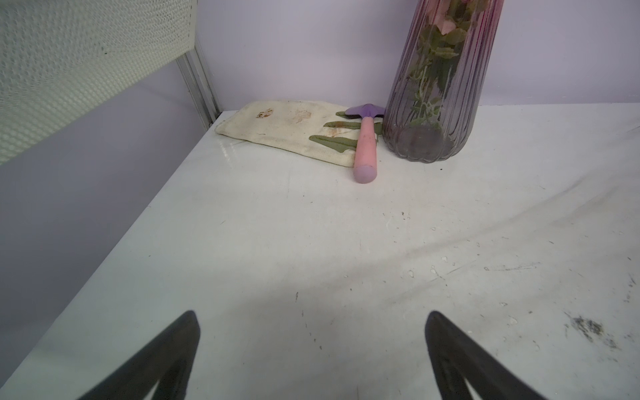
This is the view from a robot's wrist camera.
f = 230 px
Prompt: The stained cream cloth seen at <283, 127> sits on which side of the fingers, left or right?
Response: left

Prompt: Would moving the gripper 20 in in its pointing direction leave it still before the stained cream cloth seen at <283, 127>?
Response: no

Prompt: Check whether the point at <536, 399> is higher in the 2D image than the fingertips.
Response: no

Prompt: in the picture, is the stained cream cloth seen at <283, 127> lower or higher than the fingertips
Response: higher

